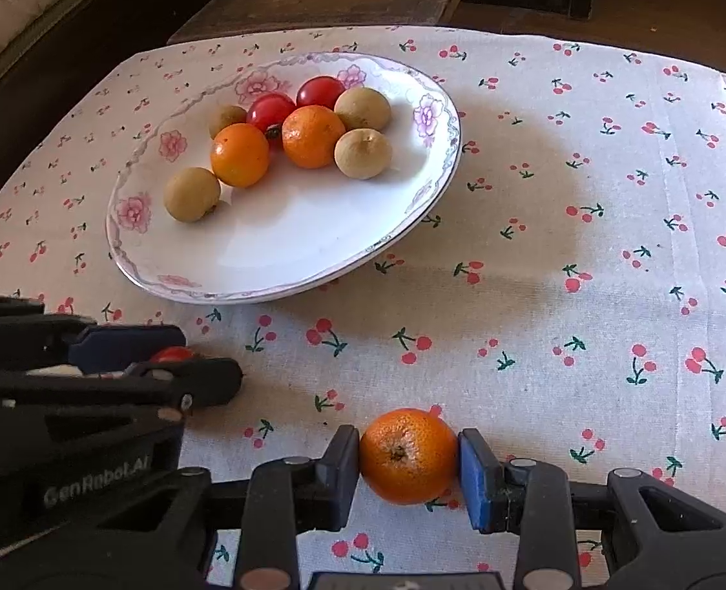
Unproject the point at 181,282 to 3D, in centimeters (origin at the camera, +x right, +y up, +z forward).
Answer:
(-8.1, 0.7, 20.6)

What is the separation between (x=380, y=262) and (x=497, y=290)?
5.5cm

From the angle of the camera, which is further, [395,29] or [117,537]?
[395,29]

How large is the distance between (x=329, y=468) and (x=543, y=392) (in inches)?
4.13

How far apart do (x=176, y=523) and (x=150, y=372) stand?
84 mm

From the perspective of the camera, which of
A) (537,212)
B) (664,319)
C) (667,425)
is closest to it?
(667,425)

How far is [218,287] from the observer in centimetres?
21.3

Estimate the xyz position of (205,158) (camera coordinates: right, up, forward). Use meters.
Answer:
(-0.097, 0.084, 0.275)

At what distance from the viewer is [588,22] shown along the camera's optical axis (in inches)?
30.03

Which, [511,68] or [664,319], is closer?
[664,319]

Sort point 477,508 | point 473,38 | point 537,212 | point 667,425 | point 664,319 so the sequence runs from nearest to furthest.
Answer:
point 477,508 → point 667,425 → point 664,319 → point 537,212 → point 473,38

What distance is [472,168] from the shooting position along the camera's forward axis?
246 millimetres

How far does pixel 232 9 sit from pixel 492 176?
37.2 centimetres

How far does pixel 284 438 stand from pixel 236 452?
0.072 feet

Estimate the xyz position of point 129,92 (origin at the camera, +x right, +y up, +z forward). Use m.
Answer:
(-0.215, 0.186, 0.375)

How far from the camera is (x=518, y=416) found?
17.2 cm

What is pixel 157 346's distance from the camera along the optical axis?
194mm

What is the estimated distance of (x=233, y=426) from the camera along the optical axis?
0.629 ft

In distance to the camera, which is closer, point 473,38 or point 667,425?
point 667,425

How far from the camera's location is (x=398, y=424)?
13.9 centimetres

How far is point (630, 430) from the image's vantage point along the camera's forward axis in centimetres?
15.8

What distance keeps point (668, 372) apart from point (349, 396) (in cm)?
13.2

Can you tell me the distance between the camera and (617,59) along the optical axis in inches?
10.95
